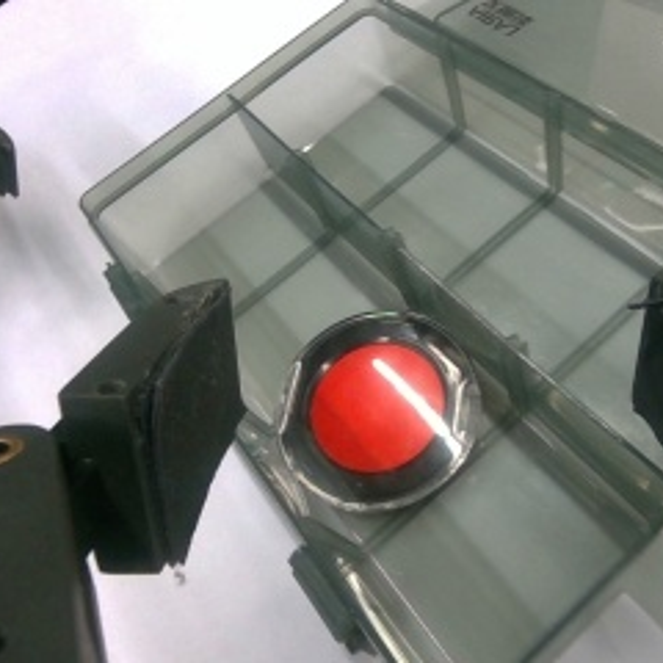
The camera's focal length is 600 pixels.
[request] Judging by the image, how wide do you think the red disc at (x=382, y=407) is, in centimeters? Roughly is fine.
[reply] 4 cm or so.
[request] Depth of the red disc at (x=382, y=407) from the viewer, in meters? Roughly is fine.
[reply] About 0.17 m.
